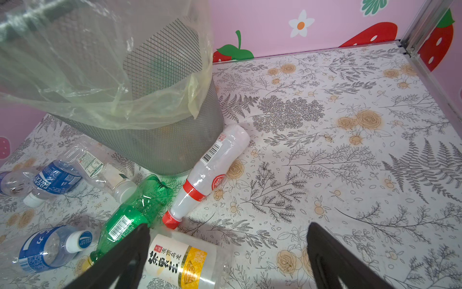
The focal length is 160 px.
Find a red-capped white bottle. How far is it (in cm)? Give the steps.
Position in the image: (213, 172)
Edge pixels: (193, 168), (217, 187)
Size in the image = sqrt((217 - 193)**2 + (187 - 168)**2) = 31 px
Actual size ~ 5.3 cm
Depth = focal length * actual size / size in the image = 160 * 5.3 / 31 = 27.4 cm
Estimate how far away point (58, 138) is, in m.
0.507
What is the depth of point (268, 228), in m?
0.262
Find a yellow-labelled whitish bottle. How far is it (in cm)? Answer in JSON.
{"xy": [182, 265], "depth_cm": 21.1}
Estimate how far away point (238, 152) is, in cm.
30.1
